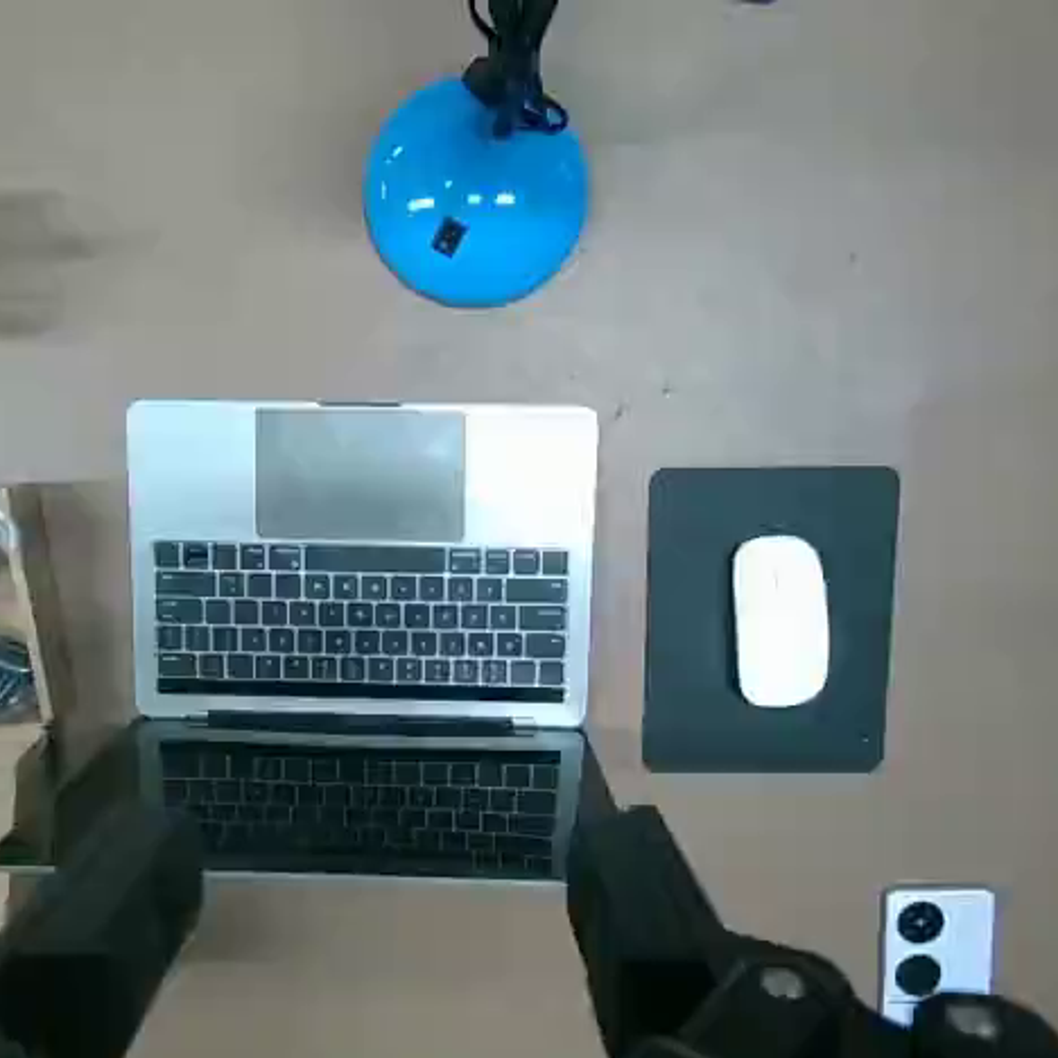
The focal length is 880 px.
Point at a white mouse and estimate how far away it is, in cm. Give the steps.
Position in the image: (778, 616)
Endpoints: (781, 536), (781, 706)
Span in the image = 706 − 536 = 170 px
True span ≈ 11.1 cm
Distance from the camera = focal length × true span / span in the image = 880 × 11.1 / 170 = 57.5 cm
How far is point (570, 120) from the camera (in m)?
0.54
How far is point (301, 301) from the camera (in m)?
0.56
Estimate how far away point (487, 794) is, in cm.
48.2
